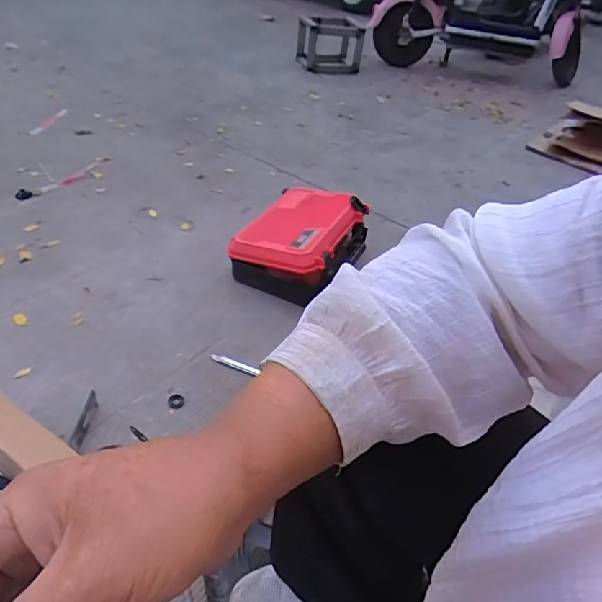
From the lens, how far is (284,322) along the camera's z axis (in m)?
1.128

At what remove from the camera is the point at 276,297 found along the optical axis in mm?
1183

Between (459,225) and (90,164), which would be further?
(90,164)

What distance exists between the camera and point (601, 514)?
211 millimetres

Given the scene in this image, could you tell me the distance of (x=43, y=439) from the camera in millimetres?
724

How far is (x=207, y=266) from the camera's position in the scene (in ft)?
4.125

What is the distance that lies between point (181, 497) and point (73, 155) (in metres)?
1.728

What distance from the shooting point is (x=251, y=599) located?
1.829 ft

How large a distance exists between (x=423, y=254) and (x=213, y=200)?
4.296 ft

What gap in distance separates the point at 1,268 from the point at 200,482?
1201 millimetres

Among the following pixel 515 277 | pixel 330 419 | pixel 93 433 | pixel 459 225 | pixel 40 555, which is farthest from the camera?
pixel 93 433

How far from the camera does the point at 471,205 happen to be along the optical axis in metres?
1.824

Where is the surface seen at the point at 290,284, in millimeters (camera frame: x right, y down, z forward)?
(-25, -41, 1153)

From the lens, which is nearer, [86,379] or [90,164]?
[86,379]

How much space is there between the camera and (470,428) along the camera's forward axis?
0.932 ft

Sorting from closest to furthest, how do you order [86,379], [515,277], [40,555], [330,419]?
[40,555]
[330,419]
[515,277]
[86,379]

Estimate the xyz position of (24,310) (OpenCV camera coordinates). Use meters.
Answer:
(-0.605, 0.021, 1.038)

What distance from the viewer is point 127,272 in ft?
3.932

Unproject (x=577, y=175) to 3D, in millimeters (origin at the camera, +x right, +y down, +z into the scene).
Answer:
(1230, -558, 2113)

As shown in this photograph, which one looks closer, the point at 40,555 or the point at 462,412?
the point at 40,555

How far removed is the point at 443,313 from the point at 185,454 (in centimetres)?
15.6

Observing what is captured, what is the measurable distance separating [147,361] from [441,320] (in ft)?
2.695

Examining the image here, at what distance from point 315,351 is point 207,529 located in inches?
3.74
